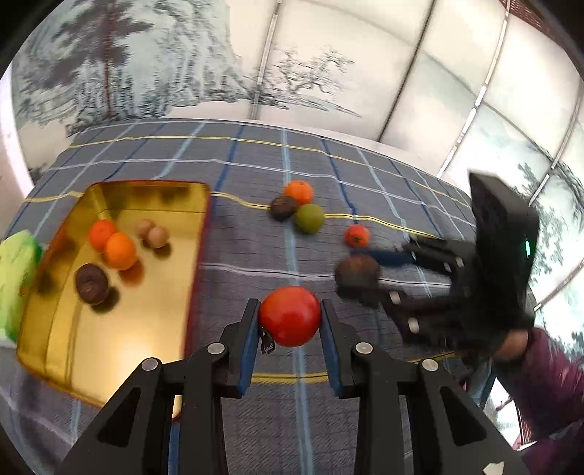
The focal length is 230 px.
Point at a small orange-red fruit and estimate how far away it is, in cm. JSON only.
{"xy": [357, 236], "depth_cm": 27.9}
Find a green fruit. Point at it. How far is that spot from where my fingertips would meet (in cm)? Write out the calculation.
Where the fingertips would meet: at (290, 307), depth ≈ 13.1 cm
Green fruit: at (309, 218), depth ≈ 27.2 cm
Ahead = object depth - fingertip depth = 27.2 - 13.1 = 14.1 cm
Right of the fingertips ≈ 2.4 cm
Down from the fingertips ≈ -7.1 cm
Total distance = √(ahead² + right² + down²) = √(14.1² + 2.4² + (-7.1)²) = 16.0 cm
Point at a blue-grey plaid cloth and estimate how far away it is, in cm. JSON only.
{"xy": [256, 164], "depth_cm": 37.9}
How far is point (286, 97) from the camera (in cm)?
61.5
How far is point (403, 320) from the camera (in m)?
0.131
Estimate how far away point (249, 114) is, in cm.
64.0
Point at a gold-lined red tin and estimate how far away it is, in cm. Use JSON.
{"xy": [110, 351], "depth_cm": 14.0}
